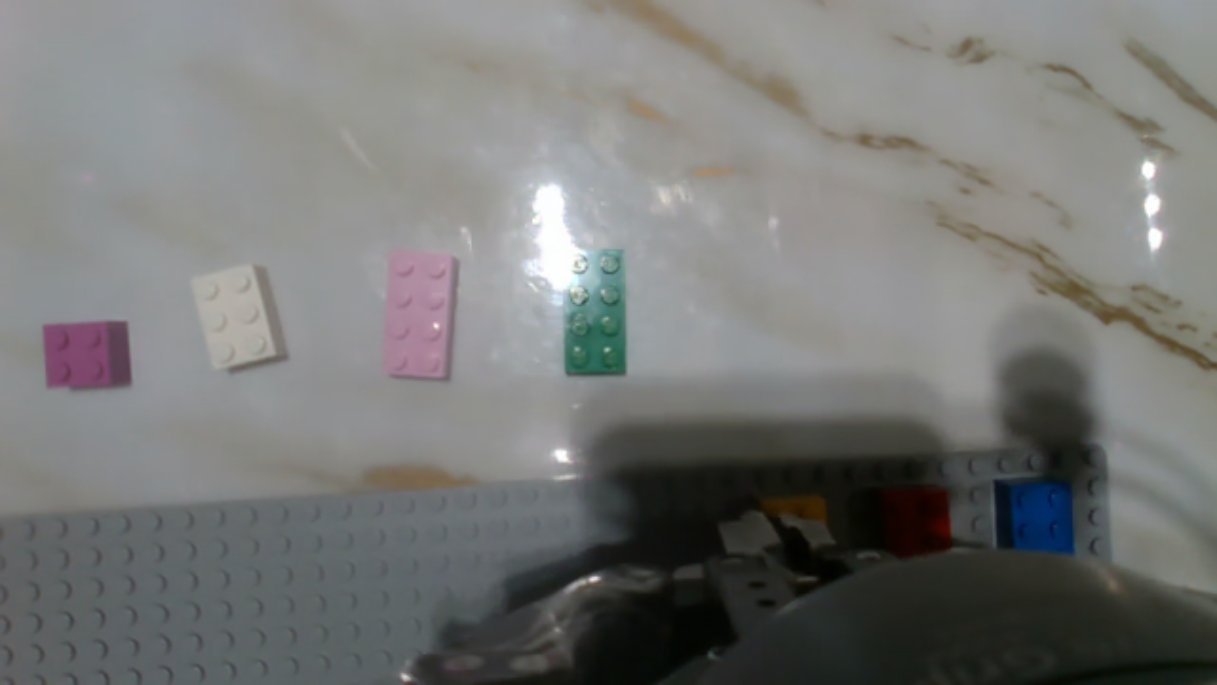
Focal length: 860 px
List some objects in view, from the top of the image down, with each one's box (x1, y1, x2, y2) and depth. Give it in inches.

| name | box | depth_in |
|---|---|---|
| green lego brick | [565, 249, 628, 375] | 8.8 |
| pink lego brick | [382, 251, 456, 379] | 8.6 |
| white lego brick | [192, 264, 283, 369] | 8.5 |
| pink lego brick | [44, 322, 131, 388] | 8.5 |
| gray lego baseplate | [0, 447, 1111, 685] | 8.8 |
| blue lego brick | [995, 481, 1074, 554] | 8.9 |
| red lego brick | [880, 487, 953, 558] | 8.8 |
| orange lego brick | [761, 495, 827, 523] | 8.8 |

